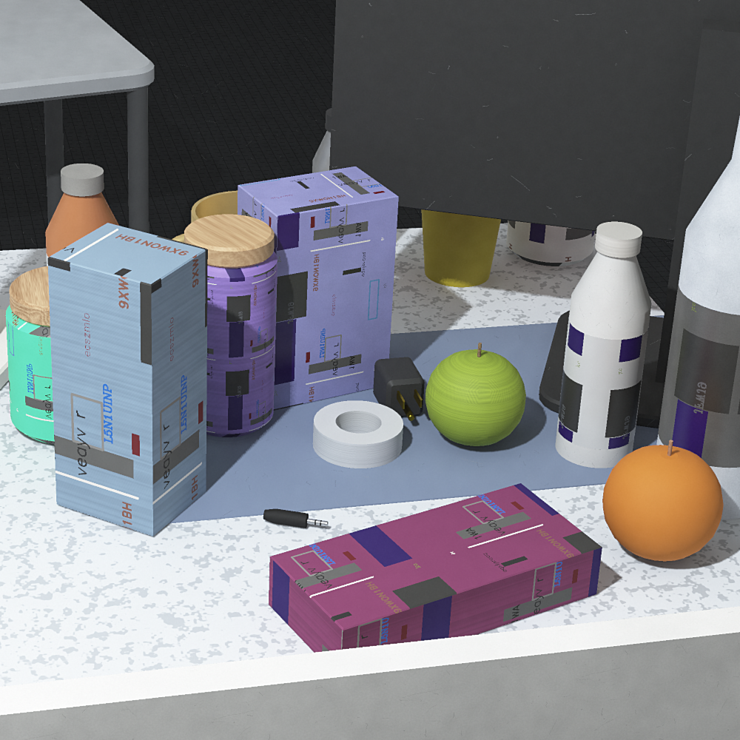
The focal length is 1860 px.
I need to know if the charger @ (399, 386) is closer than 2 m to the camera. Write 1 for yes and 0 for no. 1
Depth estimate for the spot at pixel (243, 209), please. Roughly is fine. Estimated at 1.3 m.
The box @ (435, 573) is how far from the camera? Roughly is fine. The depth is 1.1 m.
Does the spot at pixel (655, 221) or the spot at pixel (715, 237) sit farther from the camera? My answer is the spot at pixel (655, 221).
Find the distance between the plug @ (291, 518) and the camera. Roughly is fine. Somewhere near 1.2 m.
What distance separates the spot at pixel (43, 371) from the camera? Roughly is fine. The spot at pixel (43, 371) sits about 1.2 m away.
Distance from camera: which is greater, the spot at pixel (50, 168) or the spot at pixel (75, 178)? Farther: the spot at pixel (50, 168)
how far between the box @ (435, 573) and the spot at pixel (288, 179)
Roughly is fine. Somewhere around 0.4 m.
